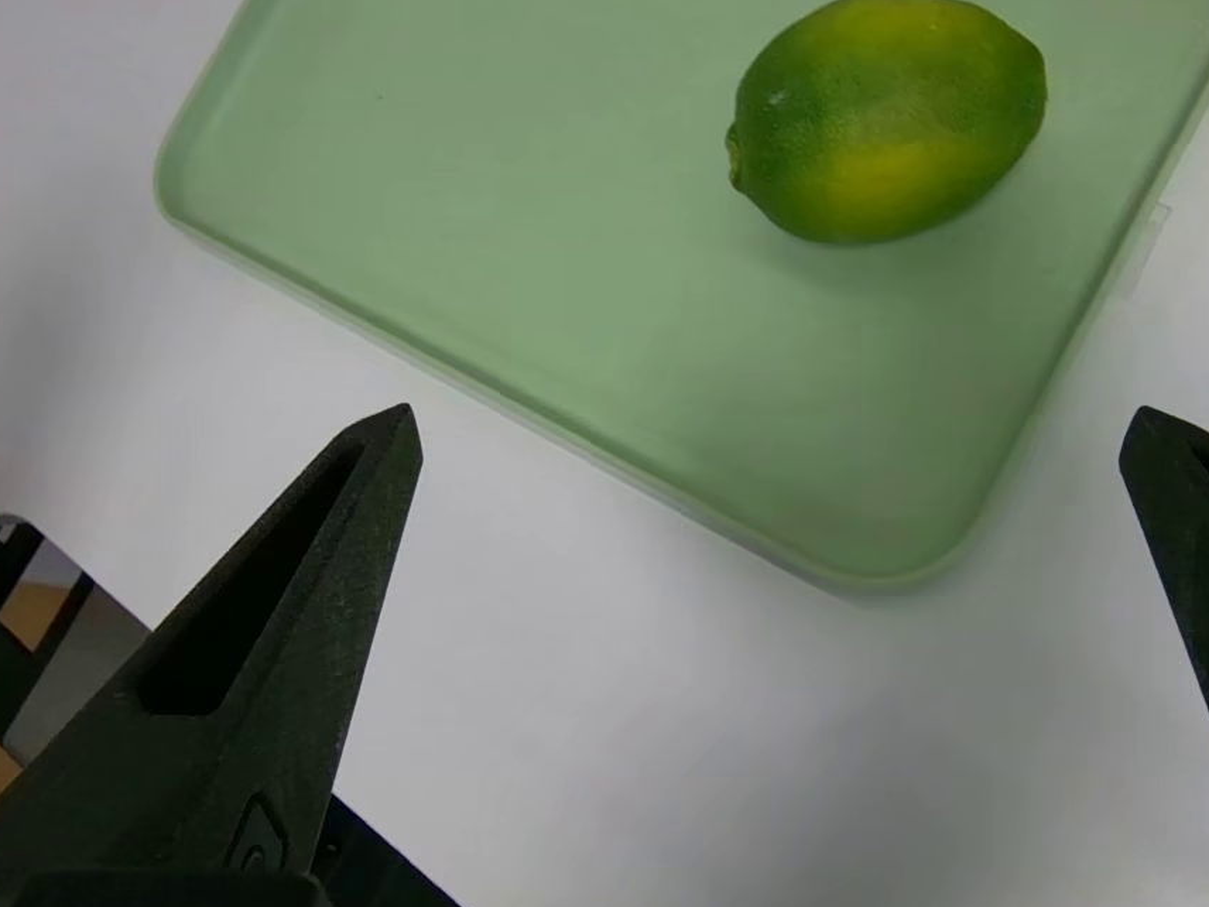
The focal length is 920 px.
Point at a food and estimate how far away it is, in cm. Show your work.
Position in the image: (890, 92)
Opposite edges: (735, 117), (1041, 117)
Apparent span = 1041 − 735 = 306 px
Actual span ≈ 8.0 cm
Depth = focal length × actual span ÷ apparent span = 920 × 8.0 ÷ 306 = 24.1 cm
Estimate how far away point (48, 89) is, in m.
0.456
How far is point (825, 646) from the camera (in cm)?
26.4
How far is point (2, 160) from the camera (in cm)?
45.6
